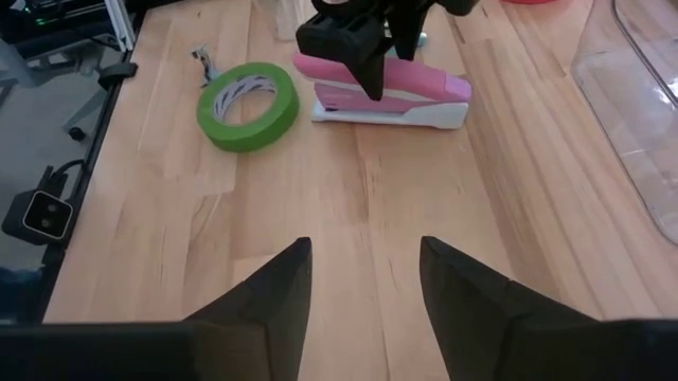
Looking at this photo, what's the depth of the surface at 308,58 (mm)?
about 328mm

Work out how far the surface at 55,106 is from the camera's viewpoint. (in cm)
about 187.4cm

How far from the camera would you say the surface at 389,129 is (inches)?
about 14.6in

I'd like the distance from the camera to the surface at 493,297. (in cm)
about 6.6cm

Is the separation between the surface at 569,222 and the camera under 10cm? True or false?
false

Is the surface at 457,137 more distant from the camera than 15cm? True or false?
true

